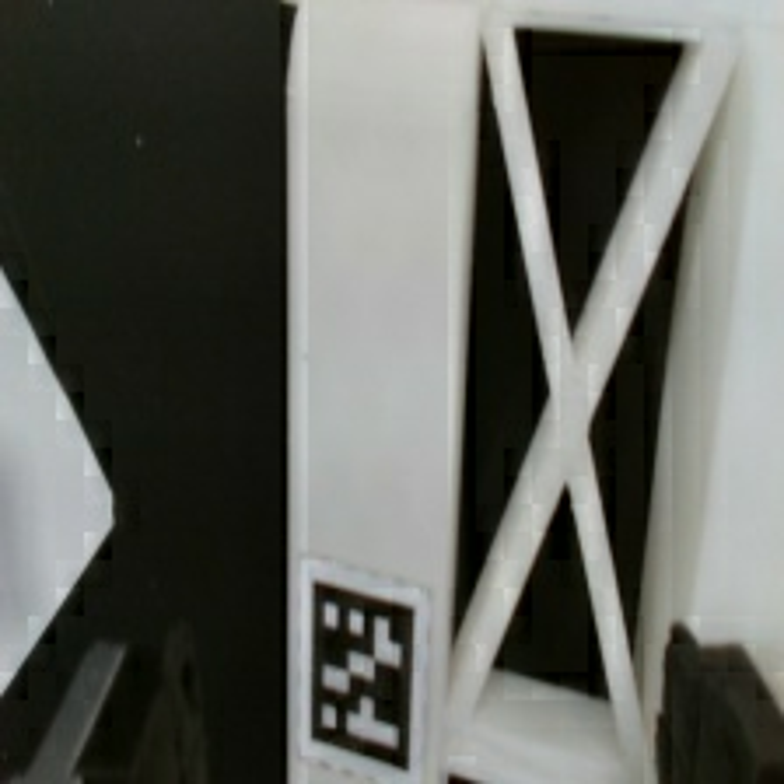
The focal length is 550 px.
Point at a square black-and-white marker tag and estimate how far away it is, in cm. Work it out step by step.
Position in the image: (362, 635)
Edge pixels: (302, 672), (425, 672)
Size in pixels = 425 - 302 = 123 px
Real size ≈ 2.5 cm
Depth = focal length * real size / size in pixels = 550 * 2.5 / 123 = 11.2 cm
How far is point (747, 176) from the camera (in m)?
0.085
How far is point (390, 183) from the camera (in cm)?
9.0
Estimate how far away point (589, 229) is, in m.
0.113
